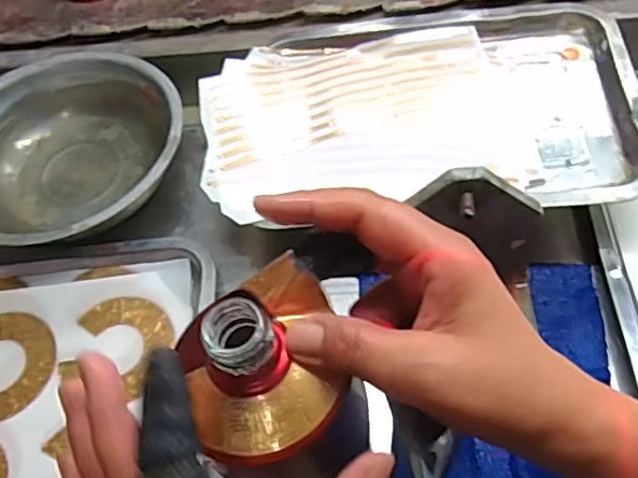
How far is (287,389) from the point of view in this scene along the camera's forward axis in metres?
0.240

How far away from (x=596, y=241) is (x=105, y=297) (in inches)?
14.82

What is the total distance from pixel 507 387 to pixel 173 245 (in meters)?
0.322

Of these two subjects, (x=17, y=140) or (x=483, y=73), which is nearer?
(x=483, y=73)

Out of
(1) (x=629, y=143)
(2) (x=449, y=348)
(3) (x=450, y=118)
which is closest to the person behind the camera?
(2) (x=449, y=348)

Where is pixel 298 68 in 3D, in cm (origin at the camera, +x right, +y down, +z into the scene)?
(-1.5, -14.3, 52.2)

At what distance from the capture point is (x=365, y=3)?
1.966 ft

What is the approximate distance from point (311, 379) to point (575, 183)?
0.279 metres

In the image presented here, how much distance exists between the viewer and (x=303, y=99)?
0.501 metres

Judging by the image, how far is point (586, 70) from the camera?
1.580 ft

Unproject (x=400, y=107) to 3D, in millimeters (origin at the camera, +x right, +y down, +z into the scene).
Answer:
(67, -105, 487)

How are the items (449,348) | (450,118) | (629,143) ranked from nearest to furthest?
(449,348) → (629,143) → (450,118)

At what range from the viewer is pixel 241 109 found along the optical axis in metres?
0.491

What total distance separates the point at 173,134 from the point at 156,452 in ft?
1.139

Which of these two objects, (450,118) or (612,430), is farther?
(450,118)

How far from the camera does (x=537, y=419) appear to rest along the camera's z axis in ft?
0.714

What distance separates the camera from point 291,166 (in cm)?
46.3

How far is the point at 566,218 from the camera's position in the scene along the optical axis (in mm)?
449

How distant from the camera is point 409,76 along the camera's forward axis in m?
0.508

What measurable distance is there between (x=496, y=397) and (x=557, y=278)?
0.246 m

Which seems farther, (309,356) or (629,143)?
(629,143)

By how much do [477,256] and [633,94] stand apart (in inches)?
11.55

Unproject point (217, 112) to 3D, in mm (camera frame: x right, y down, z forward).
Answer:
(-77, -98, 488)
